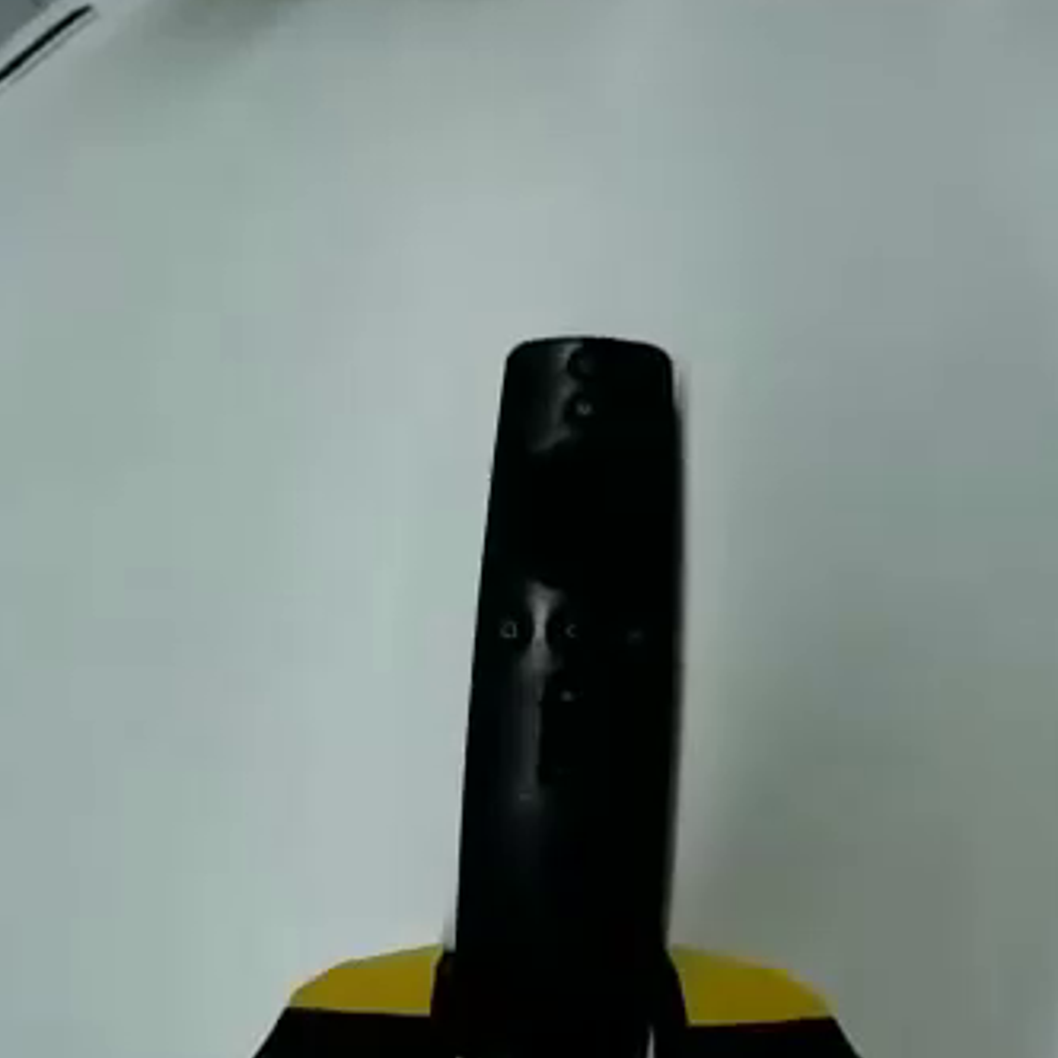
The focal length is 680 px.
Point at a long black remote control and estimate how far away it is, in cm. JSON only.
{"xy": [556, 960], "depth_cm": 11.4}
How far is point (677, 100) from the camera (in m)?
0.193
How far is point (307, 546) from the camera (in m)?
0.157
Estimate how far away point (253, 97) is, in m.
0.210
